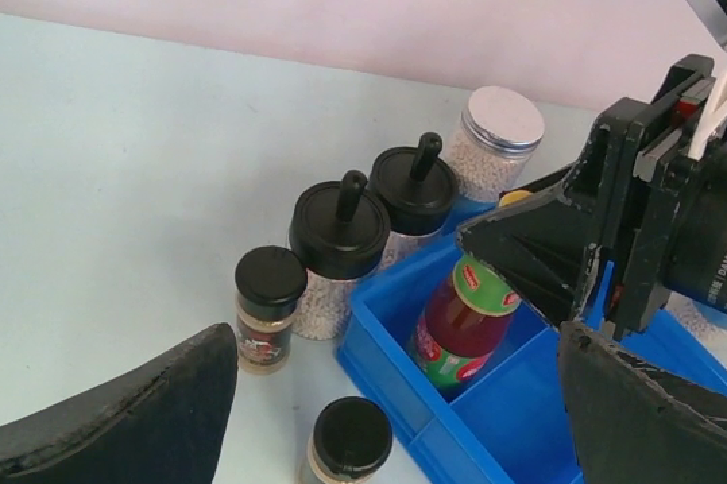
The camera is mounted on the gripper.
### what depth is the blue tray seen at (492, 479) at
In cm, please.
Around 32.0 centimeters.

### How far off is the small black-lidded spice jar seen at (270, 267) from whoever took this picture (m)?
Around 0.335 meters.

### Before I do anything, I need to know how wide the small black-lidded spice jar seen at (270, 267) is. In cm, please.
Around 3.3 centimeters.

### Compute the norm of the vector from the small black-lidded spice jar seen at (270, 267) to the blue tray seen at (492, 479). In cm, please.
Around 17.3 centimeters.

